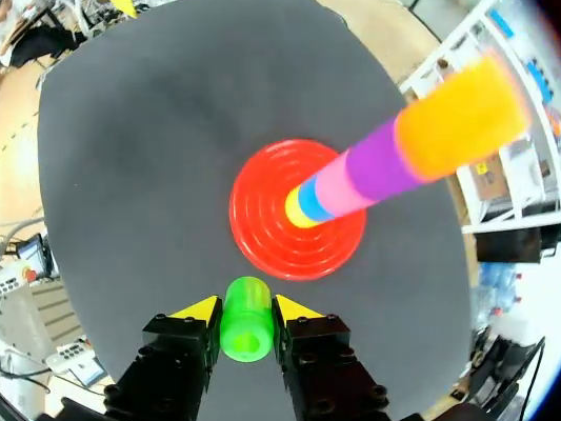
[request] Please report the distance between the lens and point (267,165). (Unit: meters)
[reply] 0.254 meters.
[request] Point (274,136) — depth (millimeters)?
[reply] 284 millimeters.
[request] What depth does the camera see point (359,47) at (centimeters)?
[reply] 33.9 centimeters.
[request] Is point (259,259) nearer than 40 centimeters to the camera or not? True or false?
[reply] True.
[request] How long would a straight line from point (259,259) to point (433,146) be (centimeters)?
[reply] 20.5 centimeters.
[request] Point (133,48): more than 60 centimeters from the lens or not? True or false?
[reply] False.
